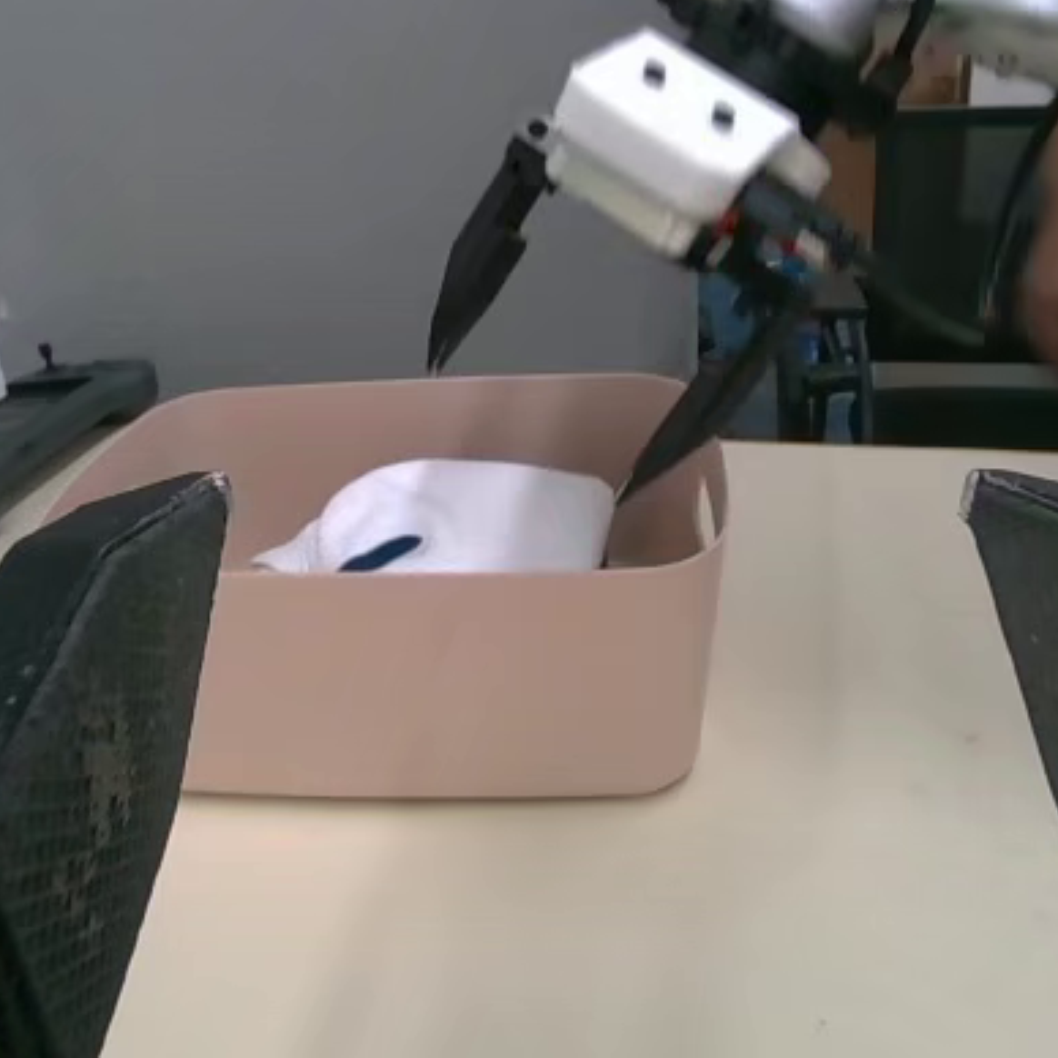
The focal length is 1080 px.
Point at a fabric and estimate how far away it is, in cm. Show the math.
Location: (434, 514)
Opposite edges: (317, 518), (609, 518)
Size in the image = 609 - 317 = 292 px
True size: about 10.9 cm
Distance from the camera = focal length * true size / size in the image = 1080 * 10.9 / 292 = 40.3 cm
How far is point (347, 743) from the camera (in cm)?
35.1
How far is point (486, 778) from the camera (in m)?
0.35
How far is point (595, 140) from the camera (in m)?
0.27
